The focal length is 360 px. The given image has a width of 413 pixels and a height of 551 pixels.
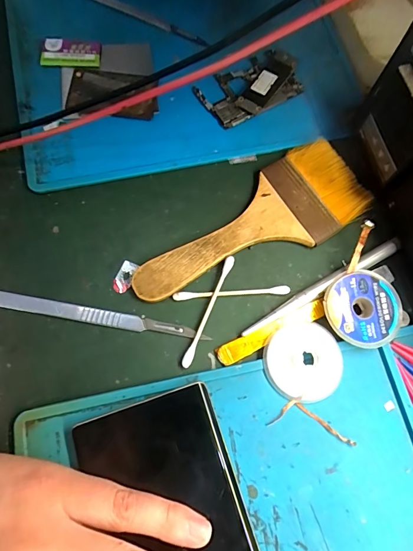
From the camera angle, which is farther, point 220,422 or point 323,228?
point 323,228

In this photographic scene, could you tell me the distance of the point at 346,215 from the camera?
23.4 cm

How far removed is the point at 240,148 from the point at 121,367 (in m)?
0.165

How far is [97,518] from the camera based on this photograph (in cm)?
15.3

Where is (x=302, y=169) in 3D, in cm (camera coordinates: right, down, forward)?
(6.5, -7.2, 24.1)

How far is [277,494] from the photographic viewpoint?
18.4 centimetres

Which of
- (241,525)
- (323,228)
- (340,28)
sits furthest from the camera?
(340,28)

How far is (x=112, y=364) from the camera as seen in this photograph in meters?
0.201

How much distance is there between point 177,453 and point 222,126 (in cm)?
21.0

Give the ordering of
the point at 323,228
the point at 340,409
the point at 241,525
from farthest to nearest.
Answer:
the point at 323,228 → the point at 340,409 → the point at 241,525

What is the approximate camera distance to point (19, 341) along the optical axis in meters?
0.202

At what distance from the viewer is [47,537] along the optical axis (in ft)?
0.461

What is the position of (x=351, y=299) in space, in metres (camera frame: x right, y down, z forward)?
(0.086, 0.014, 0.209)

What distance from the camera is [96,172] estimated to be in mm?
234

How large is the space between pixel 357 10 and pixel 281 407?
292mm

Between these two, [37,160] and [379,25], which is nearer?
[37,160]

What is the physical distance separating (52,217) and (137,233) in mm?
55

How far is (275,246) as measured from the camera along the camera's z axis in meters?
0.230

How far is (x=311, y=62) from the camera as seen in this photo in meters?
0.270

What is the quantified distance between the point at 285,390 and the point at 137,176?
164 mm

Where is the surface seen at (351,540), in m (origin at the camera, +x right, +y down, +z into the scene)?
(0.073, 0.134, 0.179)

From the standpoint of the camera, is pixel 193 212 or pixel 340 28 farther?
pixel 340 28

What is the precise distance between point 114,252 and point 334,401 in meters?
0.157
